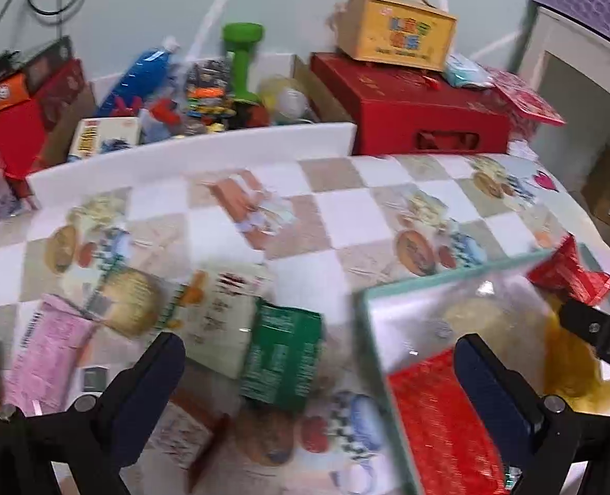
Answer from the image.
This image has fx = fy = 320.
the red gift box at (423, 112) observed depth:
43 centimetres
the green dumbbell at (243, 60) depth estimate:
49 centimetres
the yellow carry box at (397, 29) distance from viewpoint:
45 centimetres
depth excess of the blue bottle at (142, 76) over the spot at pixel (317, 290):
17 centimetres
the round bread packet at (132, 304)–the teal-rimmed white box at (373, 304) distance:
18 centimetres
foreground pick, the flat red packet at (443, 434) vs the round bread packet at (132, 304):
the flat red packet
